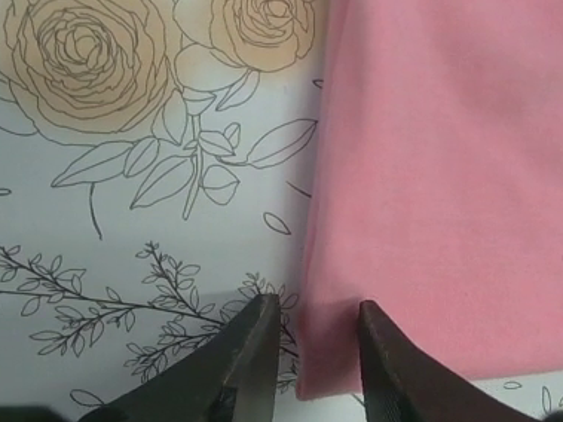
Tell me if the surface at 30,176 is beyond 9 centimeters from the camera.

yes

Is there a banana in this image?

no

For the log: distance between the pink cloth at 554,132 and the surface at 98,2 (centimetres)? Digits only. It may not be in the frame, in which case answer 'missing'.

12.2

